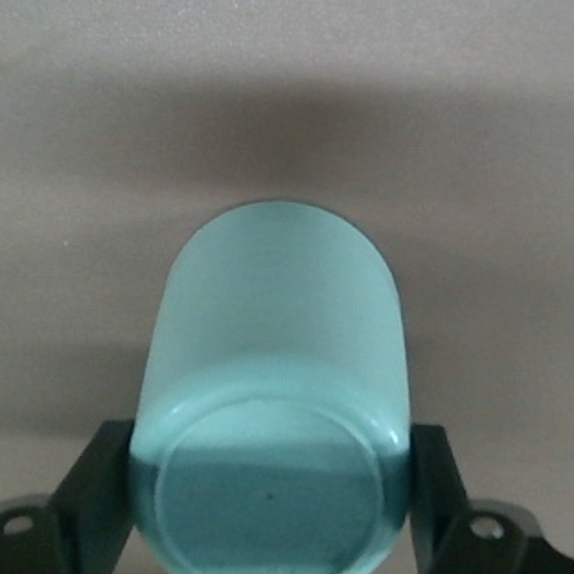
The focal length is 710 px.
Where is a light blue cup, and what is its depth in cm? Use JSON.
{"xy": [269, 475], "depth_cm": 13.2}
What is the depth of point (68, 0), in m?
0.189
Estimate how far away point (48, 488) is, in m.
0.222
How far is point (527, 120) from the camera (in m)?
0.202
